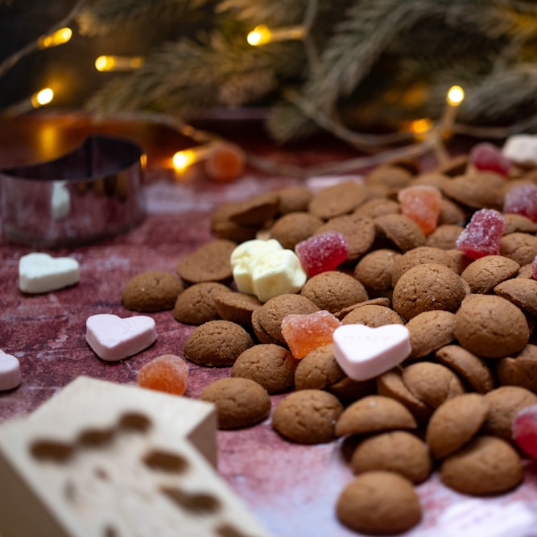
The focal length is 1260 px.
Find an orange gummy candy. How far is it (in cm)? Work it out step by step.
Pixel: (308, 331)
Edges: (285, 340), (339, 320)
Size in pixels = sqrt((339 - 285)^2 + (340 - 320)^2) = 58 px
True size: about 1.5 cm
Distance = focal length * true size / size in pixels = 1260 * 1.5 / 58 = 32.6 cm
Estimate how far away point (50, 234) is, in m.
0.41
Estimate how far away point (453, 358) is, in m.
0.32
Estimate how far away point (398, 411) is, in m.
0.30
